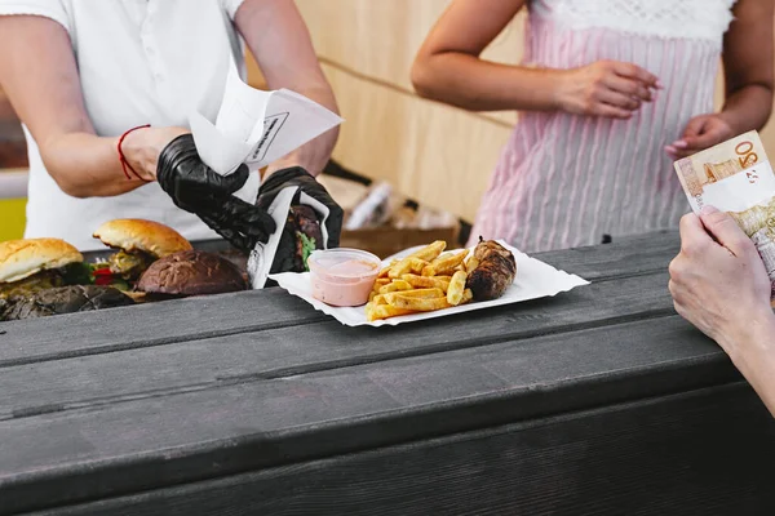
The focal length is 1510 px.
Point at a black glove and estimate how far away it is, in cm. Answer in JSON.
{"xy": [212, 195], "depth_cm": 150.5}
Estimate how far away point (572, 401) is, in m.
1.342
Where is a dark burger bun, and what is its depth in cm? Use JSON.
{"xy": [191, 275], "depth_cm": 151.1}
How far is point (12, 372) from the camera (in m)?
1.314
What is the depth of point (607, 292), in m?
1.554
